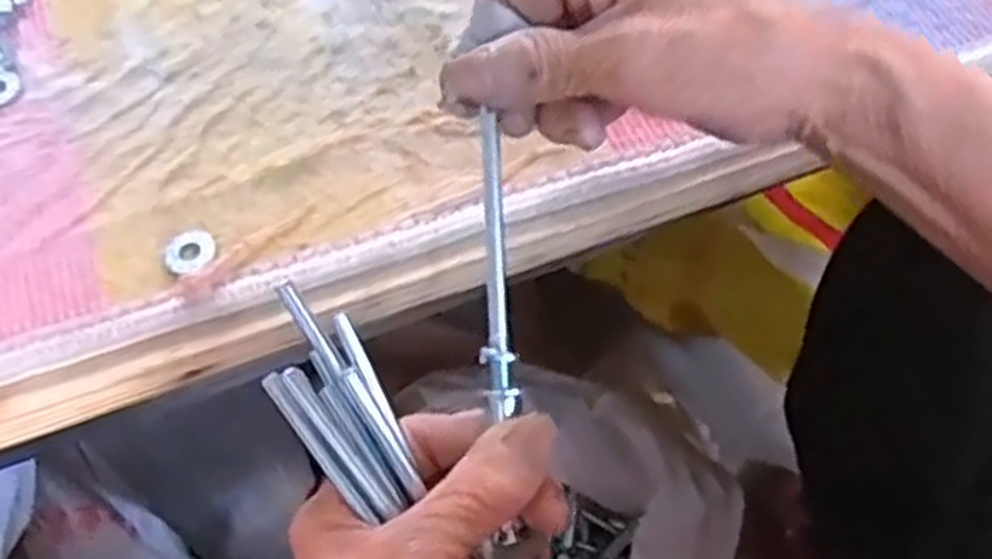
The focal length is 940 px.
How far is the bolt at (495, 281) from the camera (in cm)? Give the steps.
Opposite edges: (479, 114), (505, 420)
Actual span ≈ 10.0 cm
Span in the image = √((505 - 479)² + (420 - 114)²) = 307 px
Distance = focal length × actual span / span in the image = 940 × 10.0 / 307 = 30.6 cm
